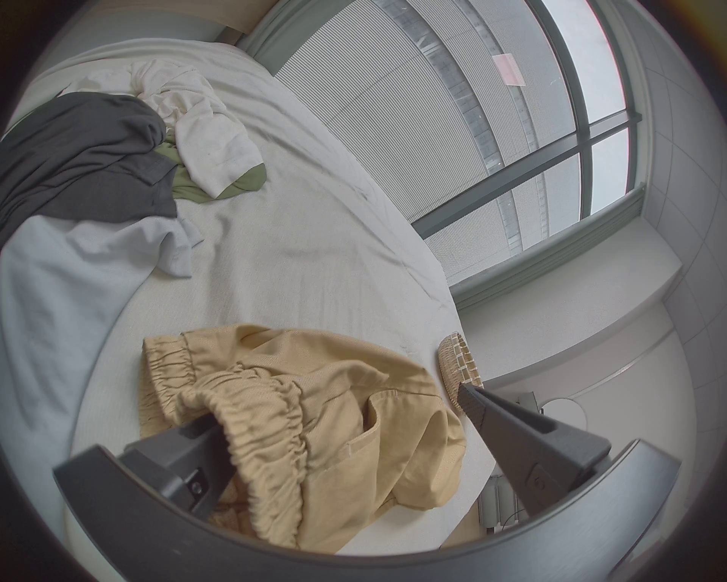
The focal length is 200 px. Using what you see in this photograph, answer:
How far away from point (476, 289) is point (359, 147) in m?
1.522

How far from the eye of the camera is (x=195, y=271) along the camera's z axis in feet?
0.502

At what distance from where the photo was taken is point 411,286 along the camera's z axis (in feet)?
2.062

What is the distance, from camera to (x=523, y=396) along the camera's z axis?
1555 mm

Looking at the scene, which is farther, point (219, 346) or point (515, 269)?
point (515, 269)

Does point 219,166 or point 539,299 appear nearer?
point 219,166

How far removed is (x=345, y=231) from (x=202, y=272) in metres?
0.310

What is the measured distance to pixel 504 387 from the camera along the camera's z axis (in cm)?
179.7

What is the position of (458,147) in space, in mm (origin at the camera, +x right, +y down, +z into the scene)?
(610, -921, 1000)

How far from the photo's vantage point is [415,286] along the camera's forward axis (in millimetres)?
654

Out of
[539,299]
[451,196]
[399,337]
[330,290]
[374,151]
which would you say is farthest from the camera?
[539,299]

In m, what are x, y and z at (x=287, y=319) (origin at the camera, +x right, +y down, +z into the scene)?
(-0.087, 0.032, 0.216)

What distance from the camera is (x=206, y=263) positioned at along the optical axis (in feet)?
0.536

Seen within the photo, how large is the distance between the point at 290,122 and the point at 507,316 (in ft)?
7.003

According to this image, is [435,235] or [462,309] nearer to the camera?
[435,235]

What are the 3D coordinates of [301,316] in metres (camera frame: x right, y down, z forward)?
(-0.076, 0.030, 0.234)

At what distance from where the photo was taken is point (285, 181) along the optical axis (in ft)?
1.055

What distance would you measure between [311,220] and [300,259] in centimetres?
10.2

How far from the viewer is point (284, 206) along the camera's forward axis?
292mm

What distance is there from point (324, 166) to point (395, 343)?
19.51 inches

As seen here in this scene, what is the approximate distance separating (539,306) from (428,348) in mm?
1765

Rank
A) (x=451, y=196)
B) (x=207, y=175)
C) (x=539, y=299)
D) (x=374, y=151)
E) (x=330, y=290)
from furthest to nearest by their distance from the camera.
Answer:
(x=539, y=299) → (x=451, y=196) → (x=374, y=151) → (x=330, y=290) → (x=207, y=175)

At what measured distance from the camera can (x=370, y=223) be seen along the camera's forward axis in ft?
1.848
